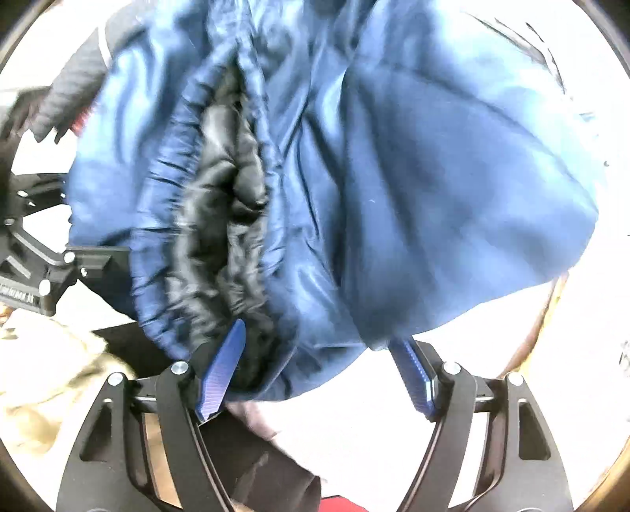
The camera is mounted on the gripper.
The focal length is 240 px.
Operator: distance from pixel (305, 459) to pixel (399, 435)? [meters] Round it. Number only.
Robot: 0.10
Operator: Depth-wise, which is further back, pixel (463, 377) or pixel (305, 459)?
Robot: pixel (305, 459)
Operator: Work out how far pixel (351, 456) is from the camera's viewpoint. [meters] Round it. Number only.
Robot: 0.18
Operator: what depth is pixel (506, 366) at
[meters] Round it. Number only.
Robot: 0.18
Operator: From the camera's point of view, is pixel (225, 437) more than 0.4 m away? Reply YES or NO.
Robot: NO
